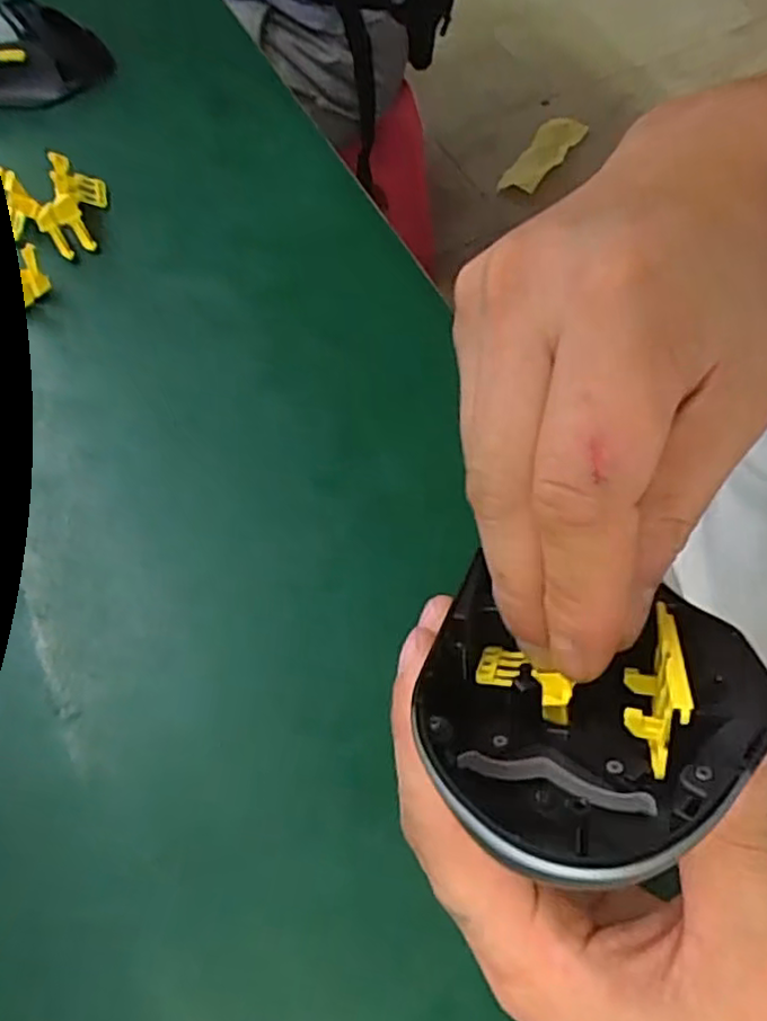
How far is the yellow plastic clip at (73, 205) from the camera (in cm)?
40.8
